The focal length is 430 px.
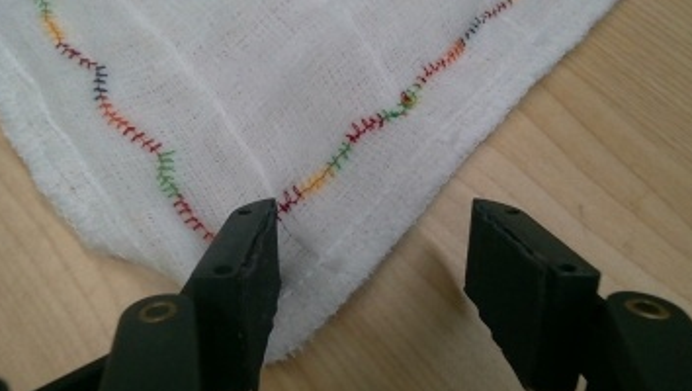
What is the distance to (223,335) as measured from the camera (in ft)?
0.212

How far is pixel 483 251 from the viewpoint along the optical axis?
0.087 metres

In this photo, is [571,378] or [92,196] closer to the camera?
[571,378]

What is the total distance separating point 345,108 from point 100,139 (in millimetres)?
68

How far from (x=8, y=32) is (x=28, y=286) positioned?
0.079 metres

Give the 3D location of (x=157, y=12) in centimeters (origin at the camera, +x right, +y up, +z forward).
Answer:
(-5.9, 5.7, 13.1)

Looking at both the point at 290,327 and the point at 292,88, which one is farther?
the point at 292,88

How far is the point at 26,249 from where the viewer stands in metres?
0.105

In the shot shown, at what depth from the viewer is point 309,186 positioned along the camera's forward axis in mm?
114

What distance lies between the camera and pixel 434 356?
0.106m

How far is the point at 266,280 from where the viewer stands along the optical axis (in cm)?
8.0

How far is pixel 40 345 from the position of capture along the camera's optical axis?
0.098 metres

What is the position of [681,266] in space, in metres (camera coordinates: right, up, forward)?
(0.095, -0.020, 0.121)

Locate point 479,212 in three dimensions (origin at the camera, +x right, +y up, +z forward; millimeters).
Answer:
(28, -3, 89)

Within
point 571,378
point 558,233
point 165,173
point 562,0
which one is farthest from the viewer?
point 562,0

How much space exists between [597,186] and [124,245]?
13.3 centimetres

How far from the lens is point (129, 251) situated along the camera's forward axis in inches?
4.04

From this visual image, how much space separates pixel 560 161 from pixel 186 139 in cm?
10.9

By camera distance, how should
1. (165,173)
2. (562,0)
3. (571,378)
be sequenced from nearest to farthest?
(571,378) < (165,173) < (562,0)

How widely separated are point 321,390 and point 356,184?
0.053 metres

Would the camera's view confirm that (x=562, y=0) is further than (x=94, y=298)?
Yes

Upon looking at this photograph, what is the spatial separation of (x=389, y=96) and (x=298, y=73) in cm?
2.8

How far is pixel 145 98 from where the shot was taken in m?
0.122
